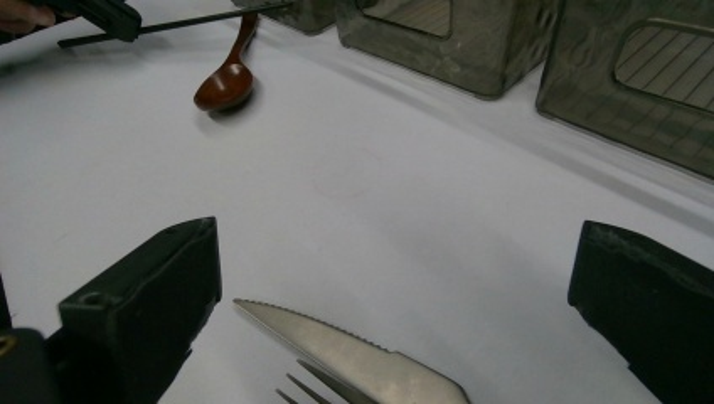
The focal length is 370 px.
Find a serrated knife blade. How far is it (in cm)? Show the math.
Position in the image: (398, 381)
Edge pixels: (340, 378), (357, 336)
Size in the image = sqrt((357 - 340)**2 + (378 - 336)**2) = 45 px
Physical size ~ 1.6 cm
Depth = focal length * physical size / size in the image = 370 * 1.6 / 45 = 13.2 cm
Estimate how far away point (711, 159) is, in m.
0.162
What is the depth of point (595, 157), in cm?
18.5
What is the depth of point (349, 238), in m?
0.174
